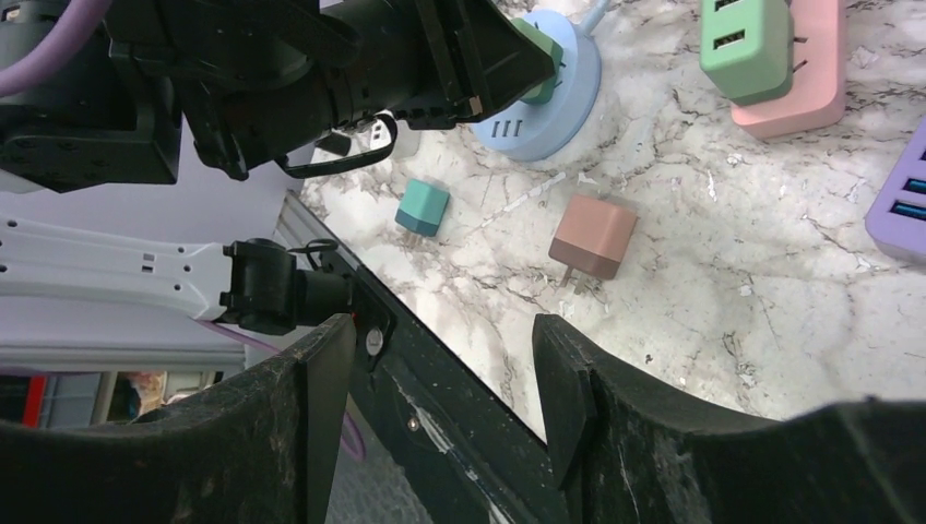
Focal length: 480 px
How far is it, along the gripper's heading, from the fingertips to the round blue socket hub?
Approx. 21.1 centimeters
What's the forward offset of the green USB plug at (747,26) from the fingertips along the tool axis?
Approx. 11.8 centimeters
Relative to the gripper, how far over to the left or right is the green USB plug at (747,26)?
Right by 12.5 centimeters
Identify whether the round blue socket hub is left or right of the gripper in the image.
Right
